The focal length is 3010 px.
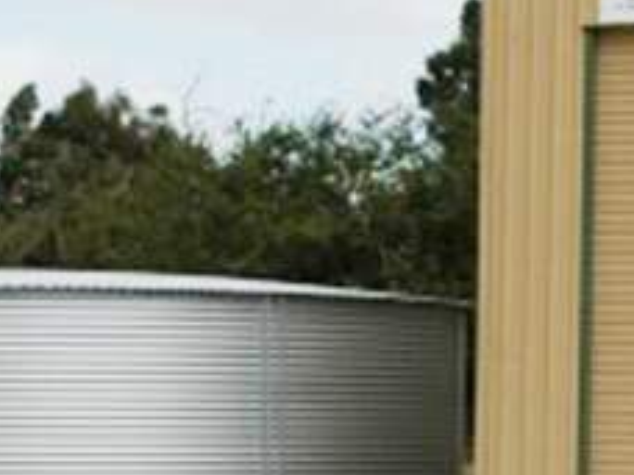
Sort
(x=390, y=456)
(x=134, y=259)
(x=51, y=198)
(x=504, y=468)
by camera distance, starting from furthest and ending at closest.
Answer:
(x=51, y=198) > (x=134, y=259) > (x=390, y=456) > (x=504, y=468)

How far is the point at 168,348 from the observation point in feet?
91.5

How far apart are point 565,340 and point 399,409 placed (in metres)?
5.01

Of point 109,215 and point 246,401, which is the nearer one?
point 246,401

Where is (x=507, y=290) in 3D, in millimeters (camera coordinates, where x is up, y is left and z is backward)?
(-445, -1605, -25338)

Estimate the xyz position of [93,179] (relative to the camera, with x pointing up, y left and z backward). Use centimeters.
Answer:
(133, 511, -6882)

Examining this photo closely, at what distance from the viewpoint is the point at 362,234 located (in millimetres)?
46596

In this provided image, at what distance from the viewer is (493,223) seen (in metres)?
25.4

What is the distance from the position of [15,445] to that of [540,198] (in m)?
5.55

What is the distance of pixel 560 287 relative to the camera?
82.8 ft

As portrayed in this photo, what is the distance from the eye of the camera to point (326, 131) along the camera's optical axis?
50.1m

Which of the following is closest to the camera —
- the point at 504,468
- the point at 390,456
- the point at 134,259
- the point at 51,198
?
the point at 504,468

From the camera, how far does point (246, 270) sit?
46.0m

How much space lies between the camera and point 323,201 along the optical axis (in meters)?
48.1

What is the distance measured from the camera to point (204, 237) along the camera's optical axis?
47.0 meters

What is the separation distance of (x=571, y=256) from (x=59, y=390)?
5.21m

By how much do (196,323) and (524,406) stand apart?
159 inches

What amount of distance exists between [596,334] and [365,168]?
23.8 meters

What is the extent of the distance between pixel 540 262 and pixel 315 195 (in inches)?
903

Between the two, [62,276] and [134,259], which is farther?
[134,259]

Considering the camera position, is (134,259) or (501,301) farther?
(134,259)

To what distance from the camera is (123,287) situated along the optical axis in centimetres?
2775

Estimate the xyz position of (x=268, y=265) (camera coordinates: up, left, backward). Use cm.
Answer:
(-42, 74, -4570)
